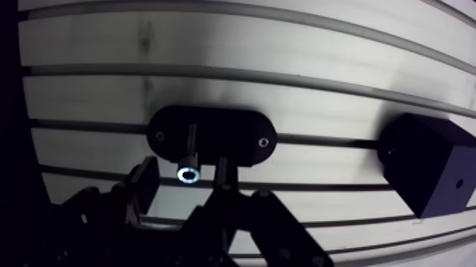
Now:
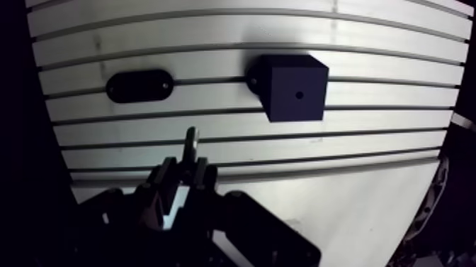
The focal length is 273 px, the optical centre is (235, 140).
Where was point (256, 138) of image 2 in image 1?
[357, 221]
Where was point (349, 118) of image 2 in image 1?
hidden
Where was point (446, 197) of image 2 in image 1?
hidden
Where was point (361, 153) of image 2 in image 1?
[448, 232]
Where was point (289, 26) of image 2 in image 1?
[439, 77]
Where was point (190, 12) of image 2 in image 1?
[324, 23]
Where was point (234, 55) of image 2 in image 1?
[373, 108]
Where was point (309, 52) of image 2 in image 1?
[449, 117]
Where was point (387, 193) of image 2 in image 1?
out of view
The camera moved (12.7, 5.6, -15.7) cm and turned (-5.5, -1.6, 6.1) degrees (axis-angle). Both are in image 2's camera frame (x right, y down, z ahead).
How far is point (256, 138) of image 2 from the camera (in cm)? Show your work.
Match in image 1: (357, 221)
Lens distortion: too large to triangulate
Depth ≈ 44.8 cm
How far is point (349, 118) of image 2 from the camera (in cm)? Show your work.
Match in image 1: hidden, so can't triangulate
Depth ≈ 43.9 cm
